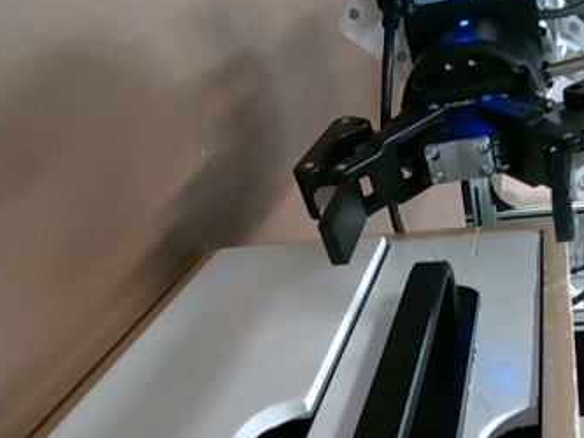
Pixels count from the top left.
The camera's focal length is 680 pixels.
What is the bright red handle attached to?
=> The handle is black, not red, and it is attached to a pale panel.
How far apart are the handle at column 407, row 372 and the spot at pixel column 488, row 46 in real space, point to point in cm? Return JSON.
=> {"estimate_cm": 18}
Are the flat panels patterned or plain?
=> The flat panels are plain, with no printed pattern.
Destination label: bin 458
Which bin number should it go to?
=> Bin 458
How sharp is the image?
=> Slightly soft and grainy
the depth at the spot at pixel column 576, row 30 in cm? Return JSON.
=> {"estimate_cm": 47}
